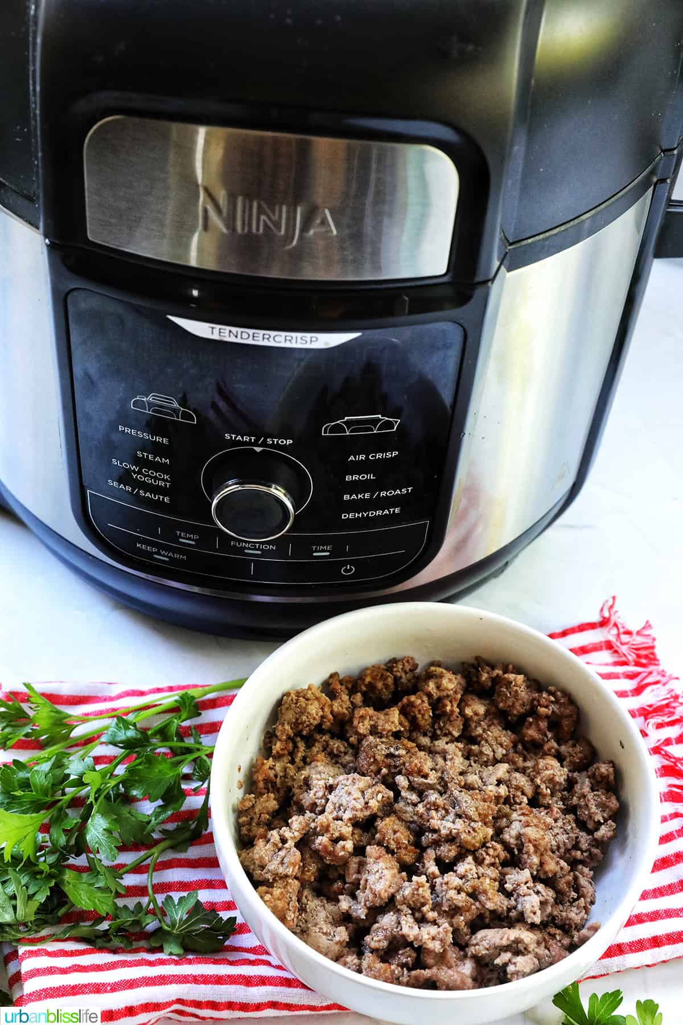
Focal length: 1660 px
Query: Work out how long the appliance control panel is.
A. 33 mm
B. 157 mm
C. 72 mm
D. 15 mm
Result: B. 157 mm
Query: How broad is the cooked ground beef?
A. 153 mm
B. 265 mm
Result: A. 153 mm
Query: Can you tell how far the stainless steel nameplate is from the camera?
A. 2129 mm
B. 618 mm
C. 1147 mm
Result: B. 618 mm
